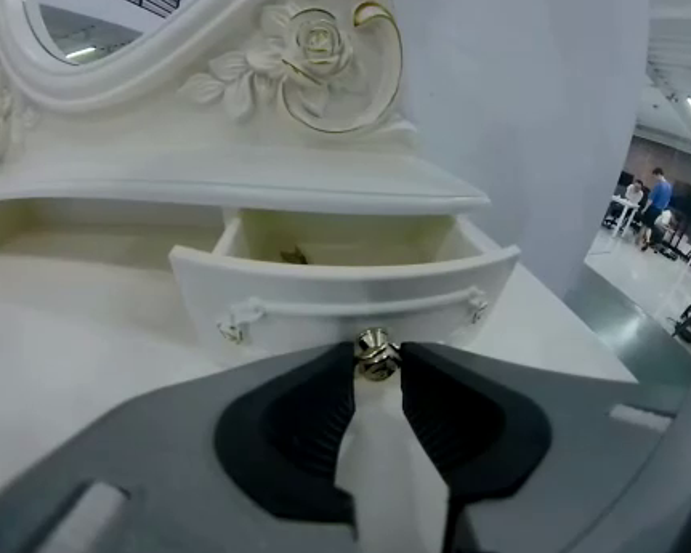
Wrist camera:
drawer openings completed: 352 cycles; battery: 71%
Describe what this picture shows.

A gripper with black jaws is at a shiny metal knob in front of a white dressing table with an open drawer, and a few people are in the background on the right.

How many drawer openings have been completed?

352 cycles

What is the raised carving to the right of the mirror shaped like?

It is shaped like a rose with leaves and a curling scroll.

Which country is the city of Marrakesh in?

Morocco

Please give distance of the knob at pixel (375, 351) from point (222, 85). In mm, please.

252 millimetres

